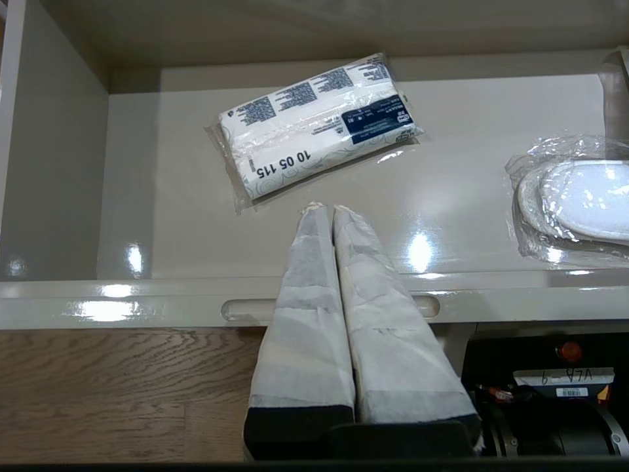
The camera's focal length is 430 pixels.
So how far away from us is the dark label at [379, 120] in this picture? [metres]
0.443 metres.
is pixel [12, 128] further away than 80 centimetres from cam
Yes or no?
No.
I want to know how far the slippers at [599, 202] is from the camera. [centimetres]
43.7 centimetres.
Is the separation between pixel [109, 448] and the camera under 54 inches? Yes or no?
Yes.
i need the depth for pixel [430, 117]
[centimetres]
Roughly 48.6 centimetres from the viewpoint.
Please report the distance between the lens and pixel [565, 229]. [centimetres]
43.5 centimetres.
